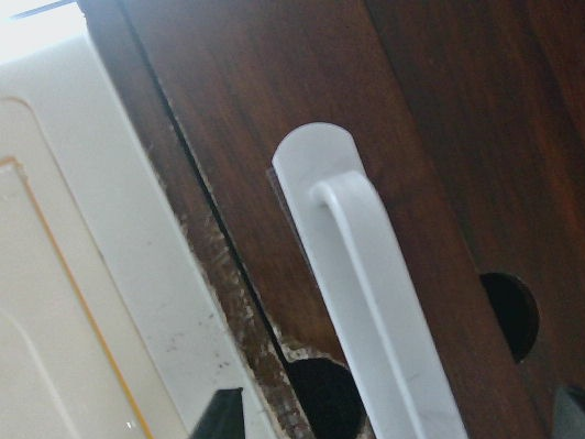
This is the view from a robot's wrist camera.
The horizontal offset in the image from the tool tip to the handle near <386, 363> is three millimetres left.
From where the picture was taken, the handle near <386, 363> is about one hundred seventy-one millimetres away.
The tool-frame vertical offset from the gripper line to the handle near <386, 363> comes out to two millimetres up.
